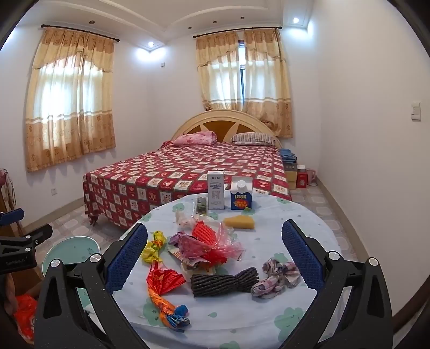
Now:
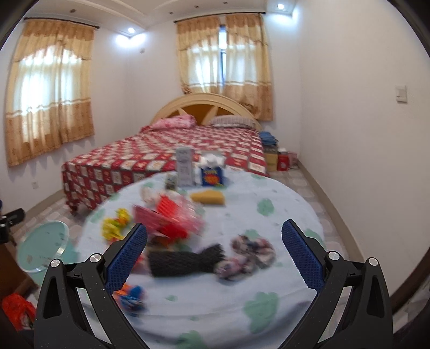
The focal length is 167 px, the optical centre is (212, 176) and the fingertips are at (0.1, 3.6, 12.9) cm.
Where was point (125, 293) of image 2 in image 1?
[172, 312]
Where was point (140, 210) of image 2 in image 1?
[186, 239]
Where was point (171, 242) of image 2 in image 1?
[211, 266]
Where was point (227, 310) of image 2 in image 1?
[261, 323]
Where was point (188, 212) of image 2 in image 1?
[227, 239]
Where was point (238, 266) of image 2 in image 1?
[270, 287]
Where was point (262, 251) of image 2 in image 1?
[290, 273]
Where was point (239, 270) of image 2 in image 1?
[271, 290]
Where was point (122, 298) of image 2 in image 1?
[170, 317]
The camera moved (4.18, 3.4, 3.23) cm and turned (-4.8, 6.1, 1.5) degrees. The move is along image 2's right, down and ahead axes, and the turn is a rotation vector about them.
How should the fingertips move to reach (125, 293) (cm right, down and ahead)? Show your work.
Match in image 1: (172, 312)
Lens distortion: too large to triangulate
Depth ≈ 16.0 cm
Right of the camera ≈ -11.7 cm
Down from the camera ≈ 15.9 cm
From the fingertips = (right, down, depth) − fingertips = (-11.7, 15.9, 16.0) − (0.1, 3.6, 12.9) = (-11.8, 12.3, 3.1) cm
Between the fingers? no
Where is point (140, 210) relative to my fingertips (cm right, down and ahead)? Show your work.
Match in image 1: (186, 239)
Lens distortion: too large to triangulate
Depth ≈ 24.1 cm
Right of the camera ≈ -11.3 cm
Down from the camera ≈ 5.4 cm
From the fingertips = (right, down, depth) − fingertips = (-11.3, 5.4, 24.1) − (0.1, 3.6, 12.9) = (-11.4, 1.8, 11.2) cm
Between the fingers? no
